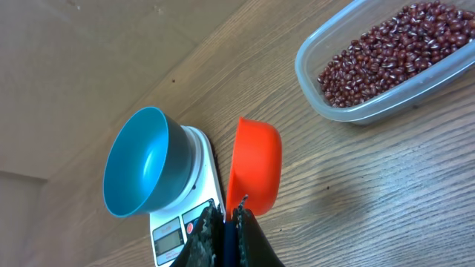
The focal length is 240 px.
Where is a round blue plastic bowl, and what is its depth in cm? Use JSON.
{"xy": [149, 160], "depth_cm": 43.4}
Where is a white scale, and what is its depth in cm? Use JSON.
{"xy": [174, 219], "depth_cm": 37.9}
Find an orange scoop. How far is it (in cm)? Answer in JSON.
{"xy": [256, 164], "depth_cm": 12.2}
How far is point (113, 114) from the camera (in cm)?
69.1
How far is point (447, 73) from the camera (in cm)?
18.4
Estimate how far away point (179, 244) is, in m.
0.361
